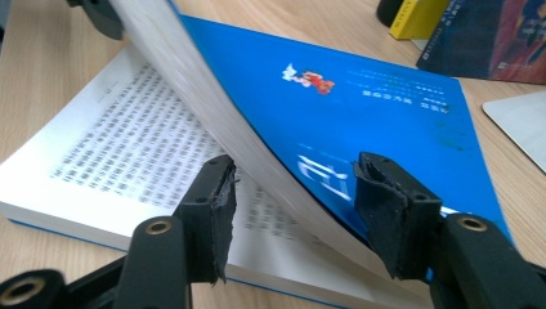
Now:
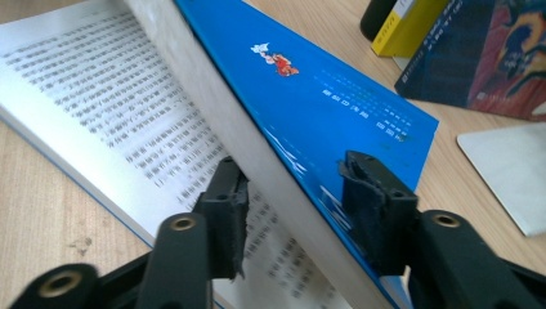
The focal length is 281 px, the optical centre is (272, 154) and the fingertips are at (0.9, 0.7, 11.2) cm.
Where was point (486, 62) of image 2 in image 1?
[504, 32]
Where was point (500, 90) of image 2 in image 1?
[521, 58]
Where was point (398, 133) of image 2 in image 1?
[440, 105]
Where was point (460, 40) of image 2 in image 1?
[477, 13]
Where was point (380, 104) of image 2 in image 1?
[411, 84]
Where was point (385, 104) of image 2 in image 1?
[414, 82]
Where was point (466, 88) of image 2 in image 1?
[487, 59]
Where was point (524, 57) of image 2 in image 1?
[542, 22]
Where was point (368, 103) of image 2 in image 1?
[402, 87]
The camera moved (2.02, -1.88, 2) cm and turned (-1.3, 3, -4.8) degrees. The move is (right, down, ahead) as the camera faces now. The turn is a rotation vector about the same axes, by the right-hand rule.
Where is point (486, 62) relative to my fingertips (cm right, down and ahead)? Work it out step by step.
In image 1: (504, 32)
Lens distortion: small
Corrected for the turn = (504, 32) rotated by (1.3, -3, 4.8) degrees = (491, 48)
Disparity in y = 48 - 62 = -14 px
Pixels from centre = 48 - 154 = -106 px
Depth = (focal length × move down - pixels from centre × move ahead) / disparity = (281 × (-1.88) - (-106) × 2) / (-14) = (-528.28 - (-212)) / (-14) = -316.28 / (-14) = 22.6 cm
Right of the camera ≈ 17.4 cm
Down from the camera ≈ -7.5 cm
From the fingertips = (right, down, depth) - fingertips = (17.4, -7.5, 22.6) - (0.9, 0.7, 11.2) = (16.5, -8.2, 11.4) cm
Between the fingers? no
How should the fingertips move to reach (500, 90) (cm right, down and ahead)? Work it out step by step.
In image 1: (521, 58)
Lens distortion: small
Corrected for the turn = (521, 58) rotated by (1.3, -3, 4.8) degrees = (504, 75)
Disparity in y = 75 - 90 = -15 px
Pixels from centre = 75 - 154 = -79 px
Depth = (focal length × move down - pixels from centre × move ahead) / disparity = (281 × (-1.88) - (-79) × 2) / (-15) = (-528.28 - (-158)) / (-15) = -370.28 / (-15) = 24.7 cm
Right of the camera ≈ 20.3 cm
Down from the camera ≈ -5.7 cm
From the fingertips = (right, down, depth) - fingertips = (20.3, -5.7, 24.7) - (0.9, 0.7, 11.2) = (19.4, -6.4, 13.5) cm
Between the fingers? no
